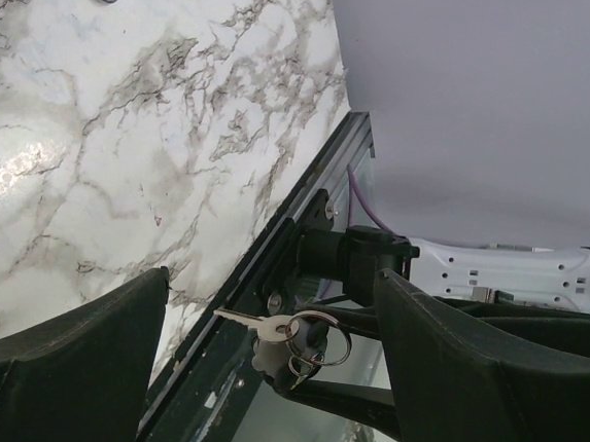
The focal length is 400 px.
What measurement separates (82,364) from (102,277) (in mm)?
209

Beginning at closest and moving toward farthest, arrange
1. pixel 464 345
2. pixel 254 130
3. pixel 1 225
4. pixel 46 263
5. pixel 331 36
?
pixel 464 345 → pixel 1 225 → pixel 46 263 → pixel 254 130 → pixel 331 36

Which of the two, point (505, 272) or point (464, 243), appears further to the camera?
point (464, 243)

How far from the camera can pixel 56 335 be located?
84 mm

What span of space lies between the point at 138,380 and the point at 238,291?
31.0 centimetres

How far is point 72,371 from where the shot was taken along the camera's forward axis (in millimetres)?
83

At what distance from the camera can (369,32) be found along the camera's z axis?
1.986ft

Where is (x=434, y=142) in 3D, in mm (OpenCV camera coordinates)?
(236, -134, 690)

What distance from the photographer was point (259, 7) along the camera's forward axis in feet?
1.342

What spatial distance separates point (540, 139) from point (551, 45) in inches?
5.57

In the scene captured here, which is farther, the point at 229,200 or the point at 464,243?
the point at 464,243

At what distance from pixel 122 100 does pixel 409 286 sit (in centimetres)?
24.3

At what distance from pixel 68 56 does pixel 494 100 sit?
572 millimetres

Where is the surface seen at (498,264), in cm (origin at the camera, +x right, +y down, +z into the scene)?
(21.7, 4.7, 43.0)

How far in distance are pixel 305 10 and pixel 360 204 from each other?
1.093 feet

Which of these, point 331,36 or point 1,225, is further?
point 331,36

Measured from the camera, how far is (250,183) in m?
0.426

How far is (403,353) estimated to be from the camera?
0.112 metres

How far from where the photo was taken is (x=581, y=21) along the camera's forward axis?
1.641 ft

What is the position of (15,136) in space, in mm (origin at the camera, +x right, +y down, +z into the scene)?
(-155, -47, 219)

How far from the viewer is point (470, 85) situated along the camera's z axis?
60.3cm

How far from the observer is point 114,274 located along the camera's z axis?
0.938ft

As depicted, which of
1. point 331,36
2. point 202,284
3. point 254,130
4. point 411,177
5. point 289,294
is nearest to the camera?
point 202,284
